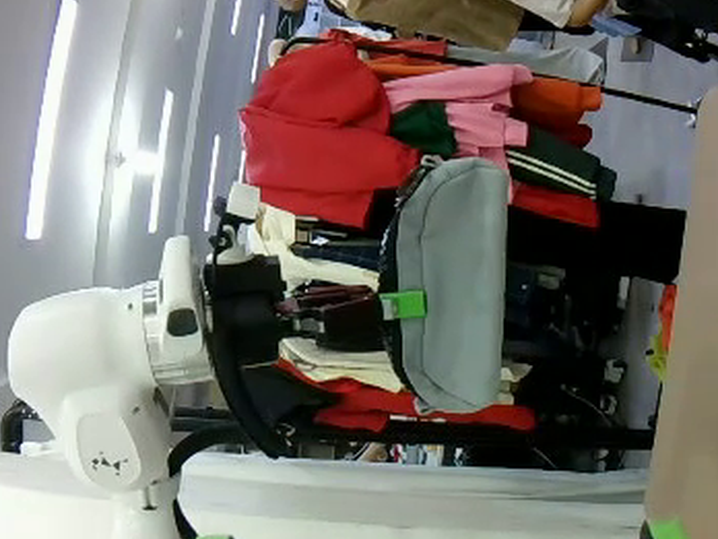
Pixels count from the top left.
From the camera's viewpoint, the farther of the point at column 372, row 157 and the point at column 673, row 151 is the point at column 673, row 151.
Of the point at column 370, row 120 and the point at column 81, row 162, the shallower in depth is the point at column 370, row 120.
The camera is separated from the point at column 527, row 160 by 6.0 feet.
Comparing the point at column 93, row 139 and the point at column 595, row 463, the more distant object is the point at column 93, row 139.
